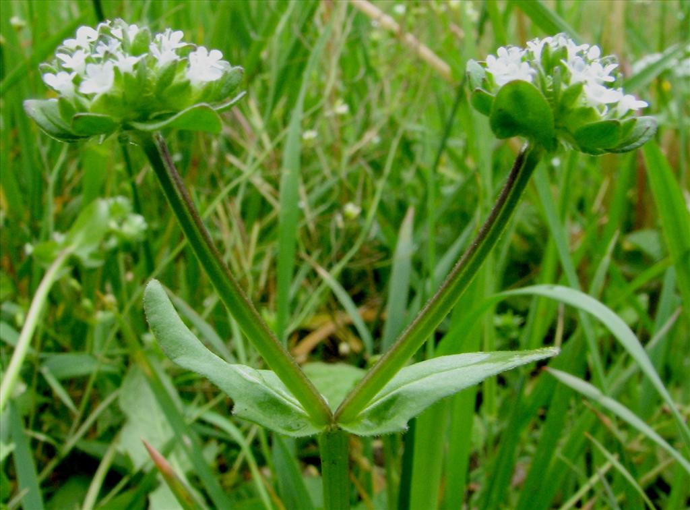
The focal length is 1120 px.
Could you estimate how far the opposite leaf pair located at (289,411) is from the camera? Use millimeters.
Depth: 71 millimeters.
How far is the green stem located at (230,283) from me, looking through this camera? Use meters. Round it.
Approximately 0.07 meters.
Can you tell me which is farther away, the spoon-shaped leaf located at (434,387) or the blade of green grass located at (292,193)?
the blade of green grass
